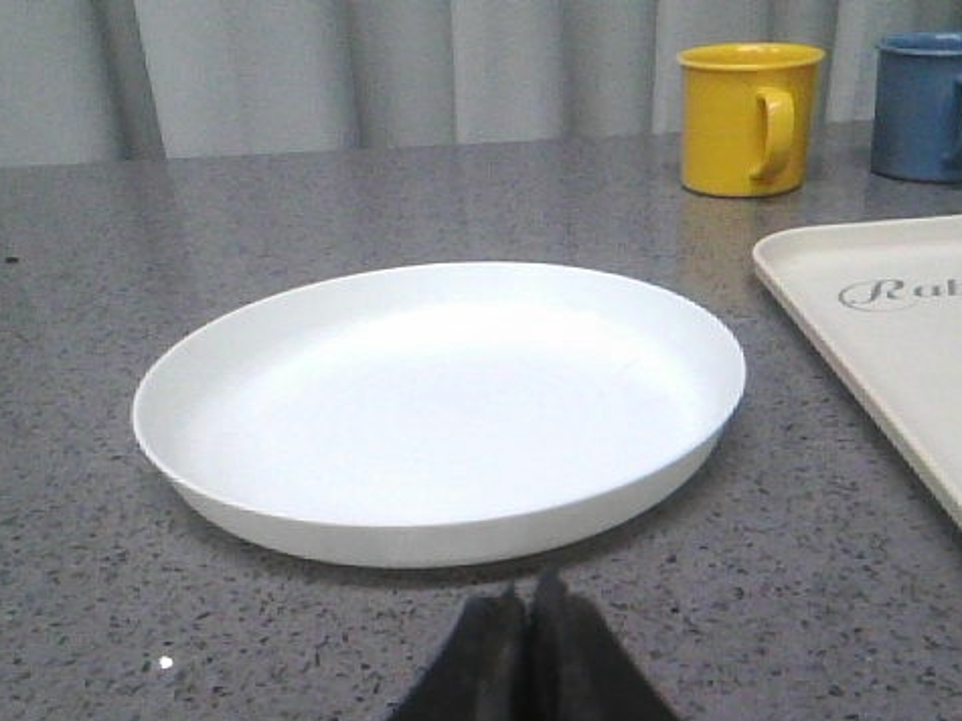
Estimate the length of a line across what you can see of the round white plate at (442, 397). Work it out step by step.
Physical span ≈ 17.0 cm
Opposite edges: (136, 439), (744, 392)
Span in pixels = √((744 − 136)² + (439 − 392)²) = 610 px
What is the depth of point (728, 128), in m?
0.527
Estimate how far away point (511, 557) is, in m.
0.245
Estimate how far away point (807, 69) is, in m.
0.512
